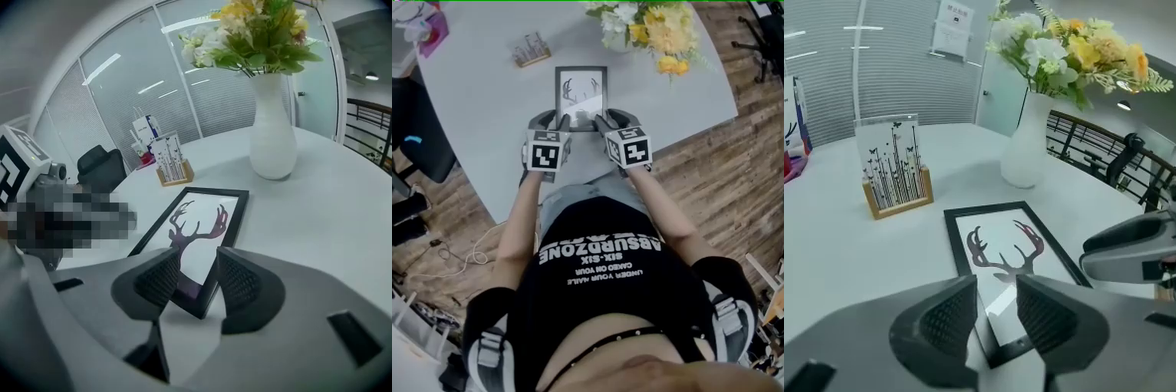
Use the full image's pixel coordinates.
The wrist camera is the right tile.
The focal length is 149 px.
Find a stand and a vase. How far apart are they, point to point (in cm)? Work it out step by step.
Stand: pixel (895, 178), depth ≈ 20.2 cm
Vase: pixel (1026, 153), depth ≈ 29.6 cm
Offset in the image plane ≈ 22.4 cm
Depth offset = 29.6 - 20.2 = 9.4 cm
Total distance = √(offset in the image plane² + depth offset²) = √(22.4² + 9.4²) = 24.3 cm
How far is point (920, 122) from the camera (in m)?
1.121
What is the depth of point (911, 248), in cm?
17.5
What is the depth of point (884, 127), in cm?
16.6
